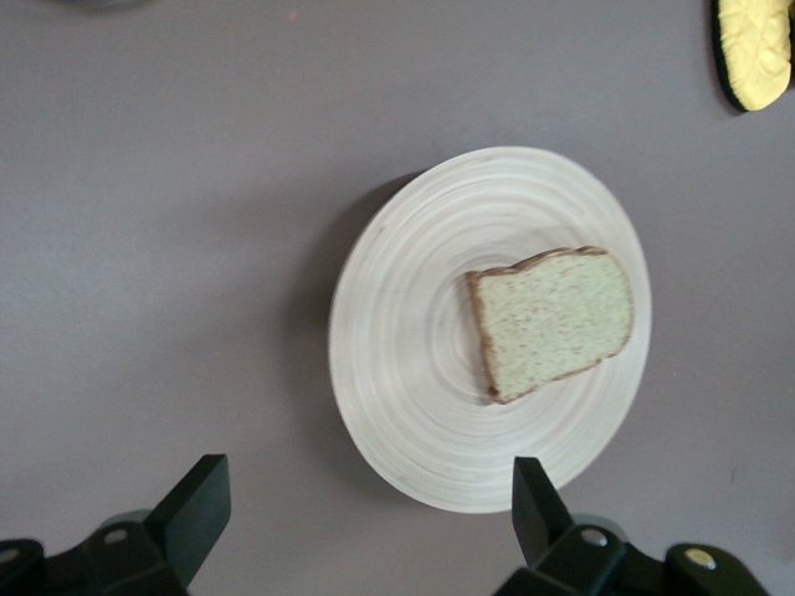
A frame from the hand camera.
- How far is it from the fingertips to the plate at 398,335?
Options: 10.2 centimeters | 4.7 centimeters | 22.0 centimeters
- 22.0 centimeters
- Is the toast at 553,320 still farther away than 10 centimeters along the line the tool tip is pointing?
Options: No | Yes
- Yes
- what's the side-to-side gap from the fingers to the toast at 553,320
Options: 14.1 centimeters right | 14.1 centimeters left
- 14.1 centimeters right
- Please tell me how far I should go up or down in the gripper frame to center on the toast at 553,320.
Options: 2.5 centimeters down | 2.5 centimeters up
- 2.5 centimeters up
